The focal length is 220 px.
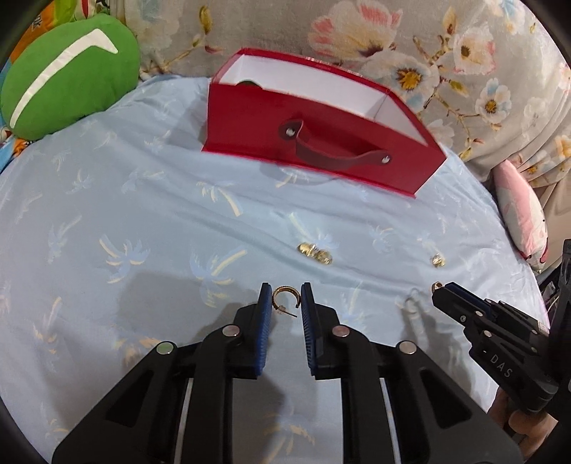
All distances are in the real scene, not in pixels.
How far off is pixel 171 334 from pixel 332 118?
244mm

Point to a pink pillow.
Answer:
(521, 221)

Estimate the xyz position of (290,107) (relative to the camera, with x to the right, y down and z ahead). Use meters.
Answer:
(0.006, -0.128, 0.201)

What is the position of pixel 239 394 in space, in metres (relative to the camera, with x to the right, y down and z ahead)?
(-0.028, 0.098, 0.103)

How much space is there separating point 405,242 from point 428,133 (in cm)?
20.0

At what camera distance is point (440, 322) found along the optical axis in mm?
171

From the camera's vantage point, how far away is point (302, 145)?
20.8 cm

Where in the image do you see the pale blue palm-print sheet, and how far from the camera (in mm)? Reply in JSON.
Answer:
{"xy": [143, 200], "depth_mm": 171}

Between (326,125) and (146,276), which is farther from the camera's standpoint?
(326,125)

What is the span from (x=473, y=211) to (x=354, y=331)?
1.785 feet

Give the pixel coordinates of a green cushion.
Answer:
(71, 79)

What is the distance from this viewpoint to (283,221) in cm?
19.9

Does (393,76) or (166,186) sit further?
(393,76)

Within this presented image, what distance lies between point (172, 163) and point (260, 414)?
24.4 cm

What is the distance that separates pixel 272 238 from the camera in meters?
0.184

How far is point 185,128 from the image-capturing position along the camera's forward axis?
0.860 ft

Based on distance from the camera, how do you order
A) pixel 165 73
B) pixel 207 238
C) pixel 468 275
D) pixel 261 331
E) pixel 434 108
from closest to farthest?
pixel 261 331, pixel 207 238, pixel 468 275, pixel 165 73, pixel 434 108

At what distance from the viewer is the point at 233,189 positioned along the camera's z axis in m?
0.209

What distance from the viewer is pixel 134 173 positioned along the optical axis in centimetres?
18.7

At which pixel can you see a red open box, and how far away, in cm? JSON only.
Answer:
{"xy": [250, 125], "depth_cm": 21.9}

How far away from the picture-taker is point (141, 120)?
253 millimetres
